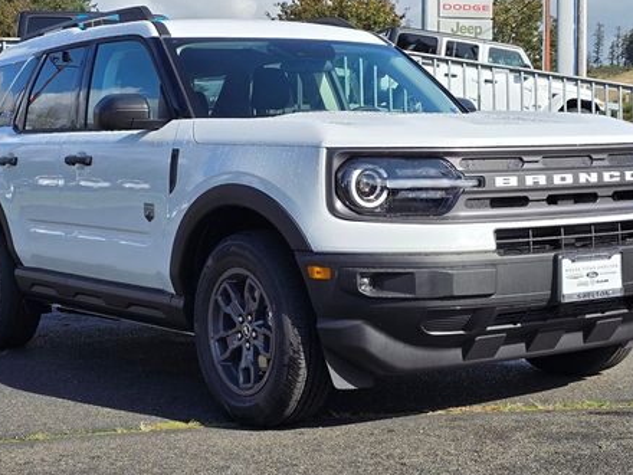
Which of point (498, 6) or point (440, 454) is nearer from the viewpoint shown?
point (440, 454)

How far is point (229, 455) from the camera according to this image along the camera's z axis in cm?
433

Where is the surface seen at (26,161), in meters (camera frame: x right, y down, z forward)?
(-1.64, -0.43, 6.51)

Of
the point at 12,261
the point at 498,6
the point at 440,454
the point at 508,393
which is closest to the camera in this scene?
the point at 440,454

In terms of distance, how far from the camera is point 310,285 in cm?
439

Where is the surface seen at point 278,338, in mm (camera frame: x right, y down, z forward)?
(-150, 399, 4536)

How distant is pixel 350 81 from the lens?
18.9ft

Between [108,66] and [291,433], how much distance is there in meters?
2.36

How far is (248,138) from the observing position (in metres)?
4.77

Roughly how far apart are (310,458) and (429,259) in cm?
85

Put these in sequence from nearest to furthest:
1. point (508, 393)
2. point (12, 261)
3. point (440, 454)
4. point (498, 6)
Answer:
1. point (440, 454)
2. point (508, 393)
3. point (12, 261)
4. point (498, 6)

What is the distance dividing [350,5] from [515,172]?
1467 inches

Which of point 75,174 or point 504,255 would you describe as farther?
point 75,174

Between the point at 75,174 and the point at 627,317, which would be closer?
the point at 627,317

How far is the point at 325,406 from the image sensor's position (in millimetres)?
5149

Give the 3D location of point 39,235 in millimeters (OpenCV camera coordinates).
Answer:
(-1542, -12, 6394)

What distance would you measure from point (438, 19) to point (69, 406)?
25156 mm

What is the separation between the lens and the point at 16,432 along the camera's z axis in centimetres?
485

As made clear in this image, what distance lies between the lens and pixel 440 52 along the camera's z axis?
67.8 feet

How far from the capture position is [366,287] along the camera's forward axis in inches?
169

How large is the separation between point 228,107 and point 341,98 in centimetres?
62

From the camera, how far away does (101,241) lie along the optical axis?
5752mm

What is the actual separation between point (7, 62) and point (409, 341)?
4072 mm
